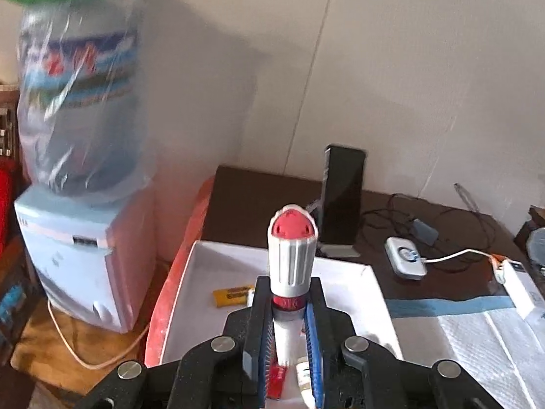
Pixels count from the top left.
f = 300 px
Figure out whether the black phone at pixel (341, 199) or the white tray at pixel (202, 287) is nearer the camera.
white tray
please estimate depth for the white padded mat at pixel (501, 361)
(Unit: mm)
353
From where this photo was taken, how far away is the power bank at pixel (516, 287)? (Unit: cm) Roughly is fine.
48
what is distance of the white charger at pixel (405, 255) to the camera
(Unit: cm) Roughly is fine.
51
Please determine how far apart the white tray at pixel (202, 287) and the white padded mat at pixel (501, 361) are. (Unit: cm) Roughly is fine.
47
